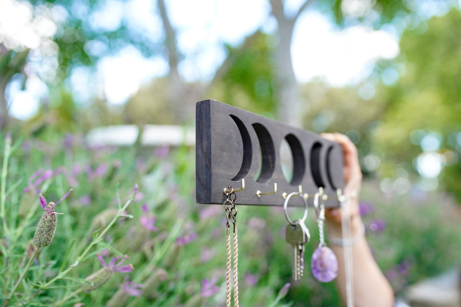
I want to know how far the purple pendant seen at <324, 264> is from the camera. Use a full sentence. From the viewpoint of this photo, the purple pendant seen at <324, 264> is 0.415 m away.
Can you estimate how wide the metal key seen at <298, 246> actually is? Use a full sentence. The metal key seen at <298, 246> is roughly 0.020 m across.
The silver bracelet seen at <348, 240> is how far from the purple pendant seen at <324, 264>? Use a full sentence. The silver bracelet seen at <348, 240> lies at a distance from the purple pendant seen at <324, 264> of about 0.184 m.
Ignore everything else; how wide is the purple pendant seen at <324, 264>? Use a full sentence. The purple pendant seen at <324, 264> is approximately 0.027 m in width.
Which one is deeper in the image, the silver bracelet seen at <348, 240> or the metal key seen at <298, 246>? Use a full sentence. In terms of distance to the camera, between the metal key seen at <298, 246> and the silver bracelet seen at <348, 240> the larger belongs to the silver bracelet.
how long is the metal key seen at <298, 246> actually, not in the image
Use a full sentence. At full length, the metal key seen at <298, 246> measures close to 0.056 m.
